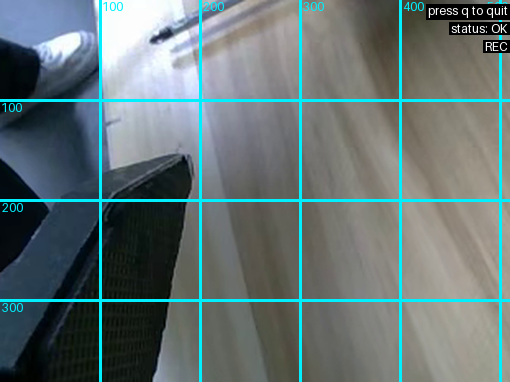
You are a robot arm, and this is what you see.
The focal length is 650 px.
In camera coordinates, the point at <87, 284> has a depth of 7.0 cm.
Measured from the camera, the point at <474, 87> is 26.0 cm away.
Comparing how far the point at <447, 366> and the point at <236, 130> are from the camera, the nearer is the point at <447, 366>.
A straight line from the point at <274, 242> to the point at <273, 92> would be 7.5 cm long.
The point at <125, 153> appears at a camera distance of 33.0 cm.
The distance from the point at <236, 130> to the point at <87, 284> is 23.9 cm.
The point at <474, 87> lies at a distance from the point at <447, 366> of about 11.3 cm.
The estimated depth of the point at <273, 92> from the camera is 30.6 cm.
